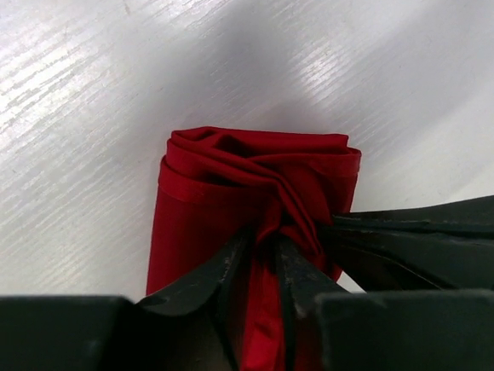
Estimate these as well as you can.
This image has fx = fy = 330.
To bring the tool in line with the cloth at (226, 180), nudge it left.
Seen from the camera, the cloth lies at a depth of 12.5 centimeters.
